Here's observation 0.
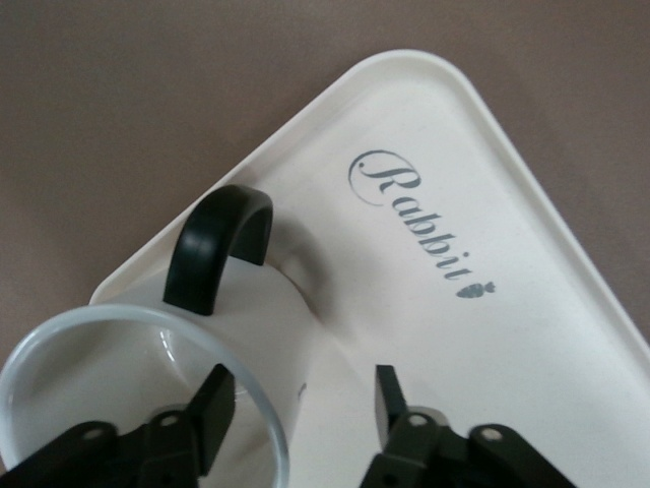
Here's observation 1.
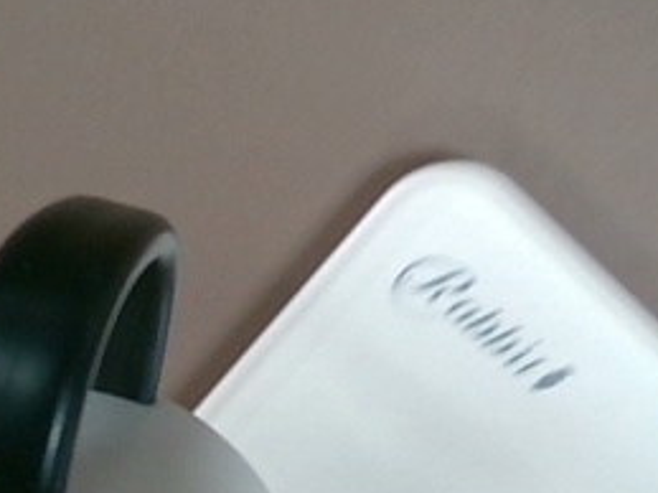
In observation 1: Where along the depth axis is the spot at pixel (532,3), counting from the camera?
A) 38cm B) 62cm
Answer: A)
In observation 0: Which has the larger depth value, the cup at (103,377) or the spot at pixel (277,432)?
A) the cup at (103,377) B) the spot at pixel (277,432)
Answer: A)
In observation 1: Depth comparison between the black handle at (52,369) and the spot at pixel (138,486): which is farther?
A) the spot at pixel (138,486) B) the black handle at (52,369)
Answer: A)
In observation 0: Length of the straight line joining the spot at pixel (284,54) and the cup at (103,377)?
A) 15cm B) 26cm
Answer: A)
